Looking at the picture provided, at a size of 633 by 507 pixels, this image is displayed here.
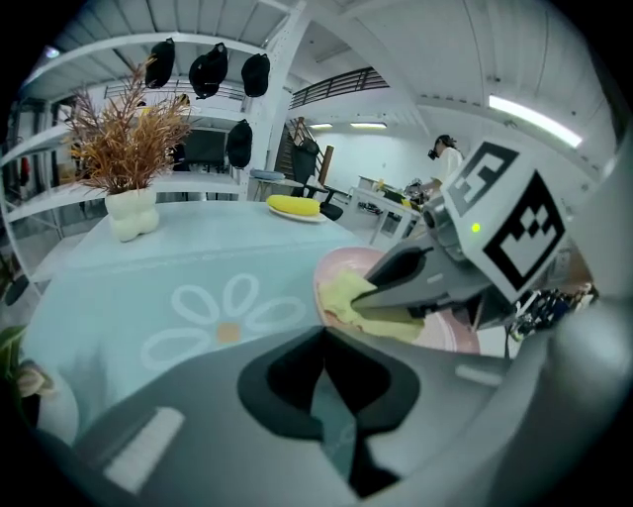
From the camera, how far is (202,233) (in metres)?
0.230

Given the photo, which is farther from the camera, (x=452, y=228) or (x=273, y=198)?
(x=273, y=198)

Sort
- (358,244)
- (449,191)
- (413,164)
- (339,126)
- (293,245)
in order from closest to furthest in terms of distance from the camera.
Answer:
(449,191)
(293,245)
(358,244)
(413,164)
(339,126)

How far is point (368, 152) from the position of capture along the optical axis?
3858 millimetres

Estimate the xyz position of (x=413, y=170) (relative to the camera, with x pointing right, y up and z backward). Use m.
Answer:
(2.393, 2.113, -3.167)

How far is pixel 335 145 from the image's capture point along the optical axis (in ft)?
14.846

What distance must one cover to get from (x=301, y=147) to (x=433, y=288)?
1718 mm

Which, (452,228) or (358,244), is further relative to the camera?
(358,244)

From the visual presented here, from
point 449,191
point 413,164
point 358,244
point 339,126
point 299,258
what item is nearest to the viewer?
point 449,191

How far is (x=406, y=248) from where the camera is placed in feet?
0.483

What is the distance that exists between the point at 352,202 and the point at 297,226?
3.692 feet

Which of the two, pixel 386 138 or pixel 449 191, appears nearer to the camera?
pixel 449 191

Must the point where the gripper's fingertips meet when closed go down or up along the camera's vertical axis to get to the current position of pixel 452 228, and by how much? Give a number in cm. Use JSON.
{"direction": "up", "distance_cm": 7.2}

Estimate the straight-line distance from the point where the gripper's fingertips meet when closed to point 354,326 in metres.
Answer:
0.054

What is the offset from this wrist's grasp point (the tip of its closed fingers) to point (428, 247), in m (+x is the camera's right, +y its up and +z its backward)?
(0.089, 0.059, -0.007)

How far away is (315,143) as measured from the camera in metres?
1.501

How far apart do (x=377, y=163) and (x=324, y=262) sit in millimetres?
4696

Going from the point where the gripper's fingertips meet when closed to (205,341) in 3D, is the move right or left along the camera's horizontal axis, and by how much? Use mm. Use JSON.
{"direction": "left", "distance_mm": 108}

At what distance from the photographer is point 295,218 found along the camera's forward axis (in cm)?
40.8

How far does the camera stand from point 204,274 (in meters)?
0.159

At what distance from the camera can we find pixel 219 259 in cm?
19.0

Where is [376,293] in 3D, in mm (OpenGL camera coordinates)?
(55, -40, -139)

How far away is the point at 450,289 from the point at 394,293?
0.158ft

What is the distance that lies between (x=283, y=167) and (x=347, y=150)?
2.217 metres

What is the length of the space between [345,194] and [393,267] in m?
4.884

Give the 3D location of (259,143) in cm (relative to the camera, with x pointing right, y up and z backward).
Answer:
(-51.3, 93.2, -104.1)

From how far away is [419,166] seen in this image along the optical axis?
3.041 metres
